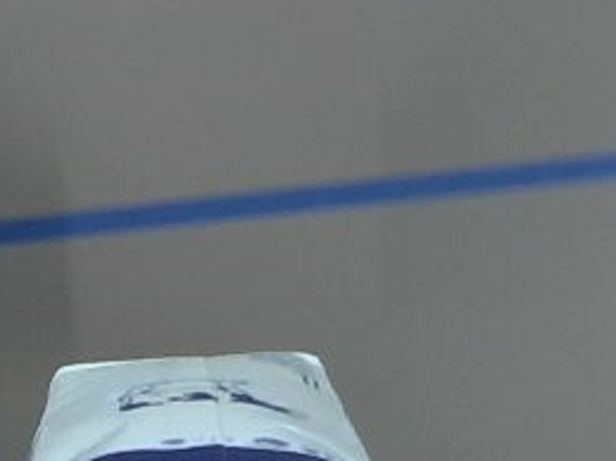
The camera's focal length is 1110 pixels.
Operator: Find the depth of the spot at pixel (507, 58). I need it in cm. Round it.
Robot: About 46 centimeters.
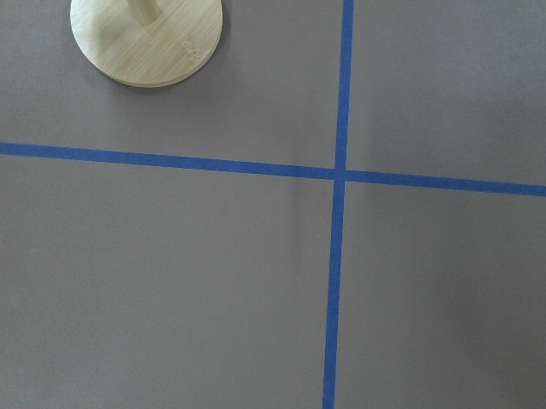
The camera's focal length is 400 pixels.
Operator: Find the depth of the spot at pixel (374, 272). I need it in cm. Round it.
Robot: About 34 centimeters.
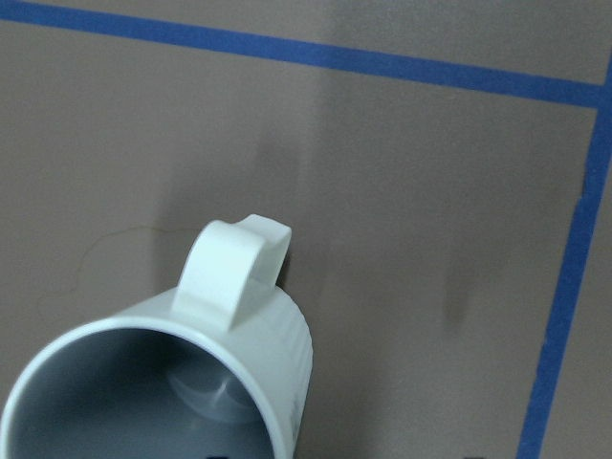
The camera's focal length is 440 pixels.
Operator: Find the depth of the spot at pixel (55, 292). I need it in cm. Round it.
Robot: About 22 centimeters.
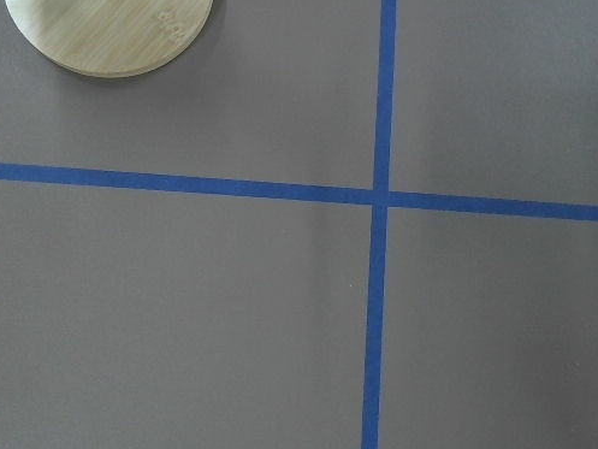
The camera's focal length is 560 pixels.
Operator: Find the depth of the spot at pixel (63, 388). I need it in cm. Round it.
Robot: About 33 centimeters.
